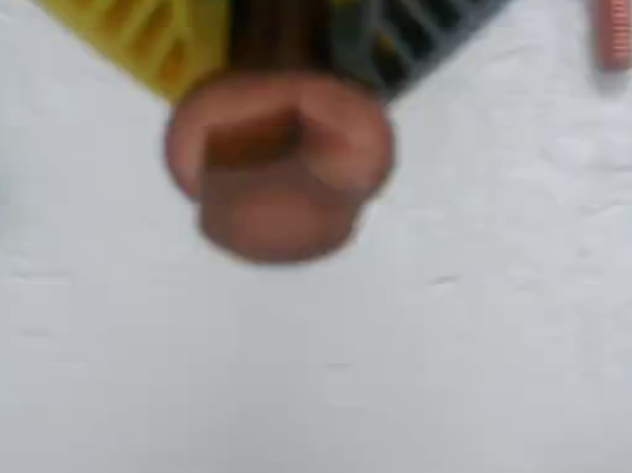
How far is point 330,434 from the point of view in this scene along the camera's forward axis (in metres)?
0.280

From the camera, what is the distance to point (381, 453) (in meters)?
0.281

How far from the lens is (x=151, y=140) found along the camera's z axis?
0.290 m

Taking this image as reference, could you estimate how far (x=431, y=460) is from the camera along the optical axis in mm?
282

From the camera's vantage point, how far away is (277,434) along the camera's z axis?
10.95 inches

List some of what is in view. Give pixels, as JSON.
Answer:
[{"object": "copper-coloured bolt", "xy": [280, 164]}]

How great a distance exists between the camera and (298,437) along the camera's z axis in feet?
0.914

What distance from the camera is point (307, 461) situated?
0.278 meters

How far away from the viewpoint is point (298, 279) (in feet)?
0.944
